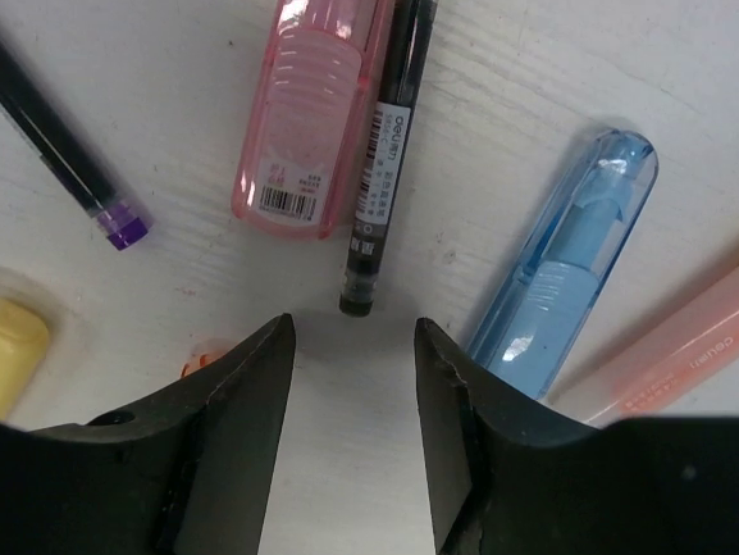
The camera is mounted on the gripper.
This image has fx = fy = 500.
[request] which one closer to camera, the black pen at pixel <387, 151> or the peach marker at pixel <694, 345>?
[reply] black pen
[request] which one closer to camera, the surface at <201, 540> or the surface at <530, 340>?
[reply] surface at <201, 540>
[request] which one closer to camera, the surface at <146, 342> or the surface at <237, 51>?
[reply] surface at <237, 51>
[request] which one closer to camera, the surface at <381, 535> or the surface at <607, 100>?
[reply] surface at <607, 100>
